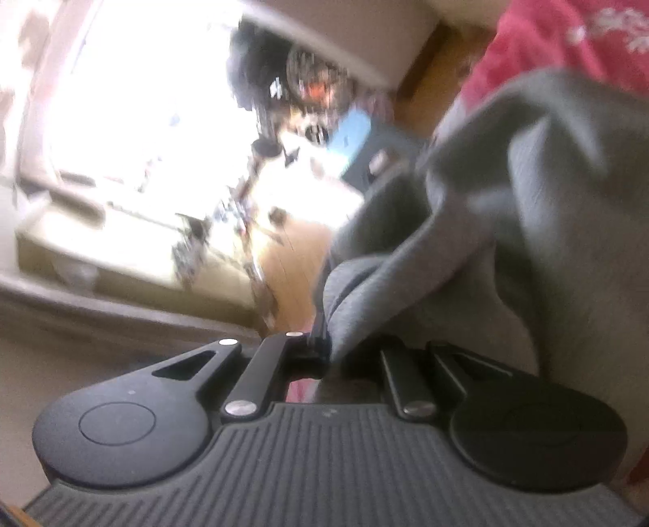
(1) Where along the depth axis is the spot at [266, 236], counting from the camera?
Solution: Roughly 211.3 cm from the viewpoint.
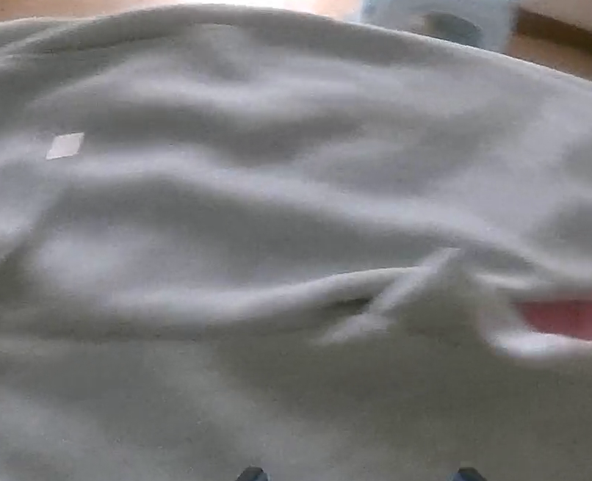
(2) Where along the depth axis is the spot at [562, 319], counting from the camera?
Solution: Roughly 24.2 cm from the viewpoint.
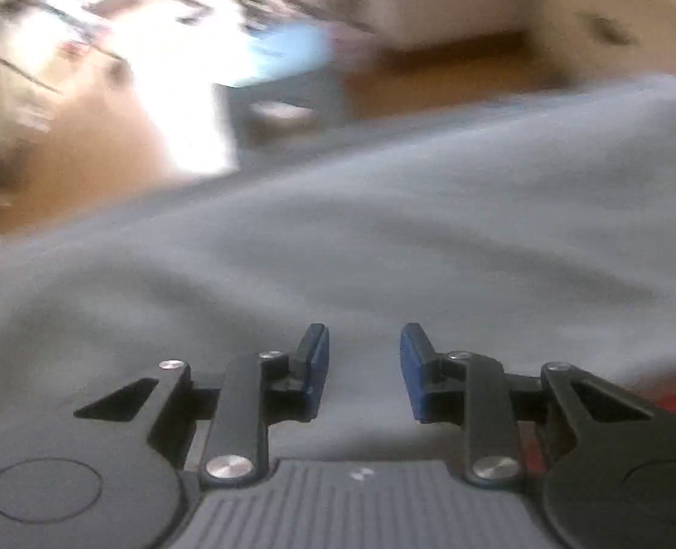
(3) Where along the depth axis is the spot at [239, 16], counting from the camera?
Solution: Roughly 140.4 cm from the viewpoint.
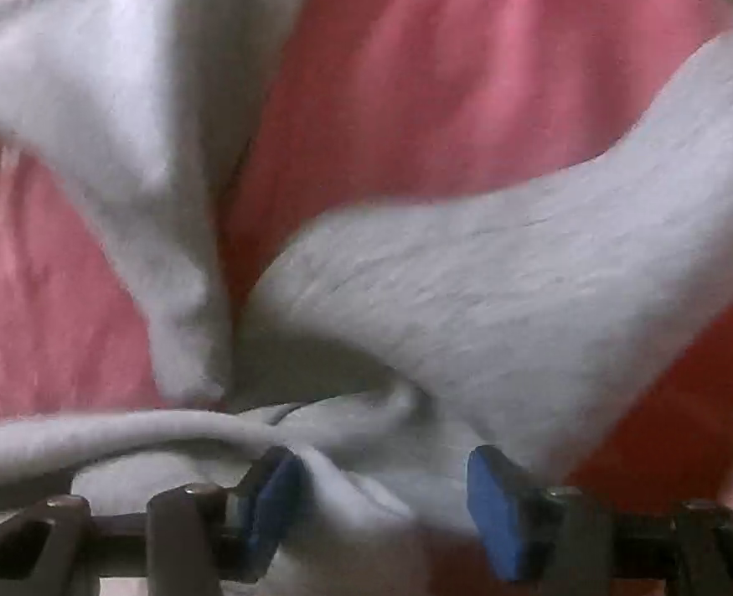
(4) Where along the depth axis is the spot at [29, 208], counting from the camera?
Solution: Roughly 24.5 cm from the viewpoint.
